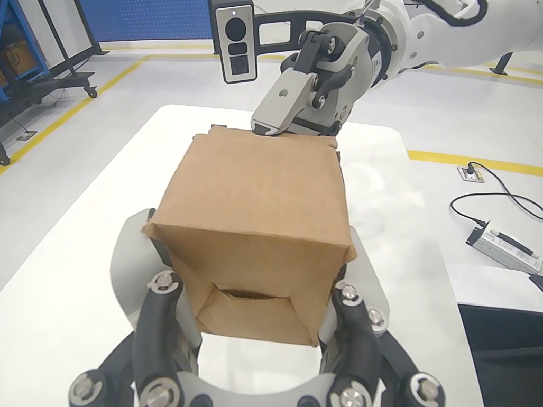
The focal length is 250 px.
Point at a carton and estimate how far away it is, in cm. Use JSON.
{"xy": [256, 201], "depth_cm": 10.6}
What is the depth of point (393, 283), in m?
0.33
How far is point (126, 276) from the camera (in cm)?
9.4
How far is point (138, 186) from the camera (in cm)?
45.2
